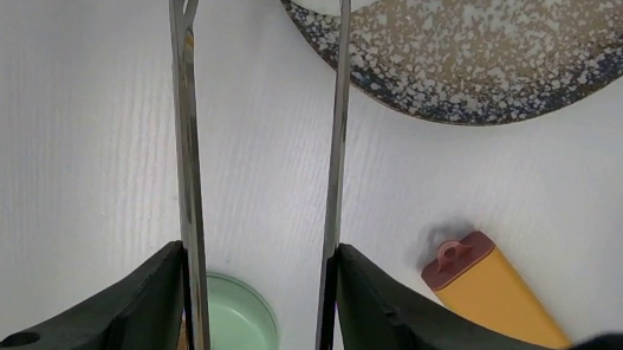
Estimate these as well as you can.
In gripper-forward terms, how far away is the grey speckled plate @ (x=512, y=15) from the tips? 17.2 cm
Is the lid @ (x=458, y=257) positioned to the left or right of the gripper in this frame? right
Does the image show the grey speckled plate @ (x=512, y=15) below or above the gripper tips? above
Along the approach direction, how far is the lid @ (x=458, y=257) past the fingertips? 8.7 cm
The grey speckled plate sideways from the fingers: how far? right 14.3 cm
